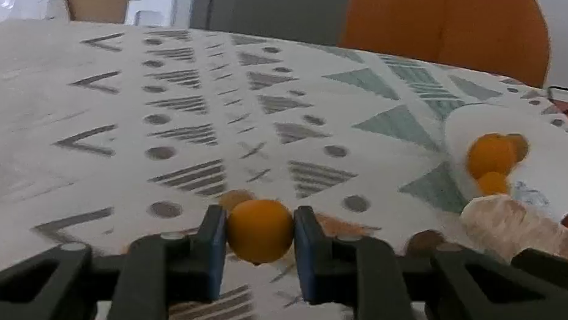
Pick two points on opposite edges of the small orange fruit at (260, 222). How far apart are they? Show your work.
Real size ≈ 2.0 cm
Edge pixels: (260, 199), (260, 263)
Apparent size = 263 − 199 = 64 px
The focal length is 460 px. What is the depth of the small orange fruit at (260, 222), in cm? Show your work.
Distance from the camera = focal length × real size / apparent size = 460 × 2.0 / 64 = 14.4 cm
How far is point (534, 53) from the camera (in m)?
0.785
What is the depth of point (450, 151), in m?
0.310
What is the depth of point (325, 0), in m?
1.737
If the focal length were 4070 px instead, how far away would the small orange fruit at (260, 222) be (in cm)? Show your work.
Distance from the camera = focal length × real size / apparent size = 4070 × 2.0 / 64 = 127.2 cm
